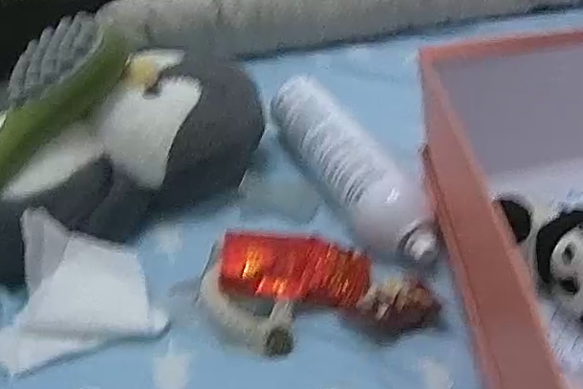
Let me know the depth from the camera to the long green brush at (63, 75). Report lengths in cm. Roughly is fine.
~54 cm

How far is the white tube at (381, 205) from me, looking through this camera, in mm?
~486 mm

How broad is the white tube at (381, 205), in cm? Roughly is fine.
~5 cm

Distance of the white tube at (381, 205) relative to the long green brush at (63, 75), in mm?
~262 mm

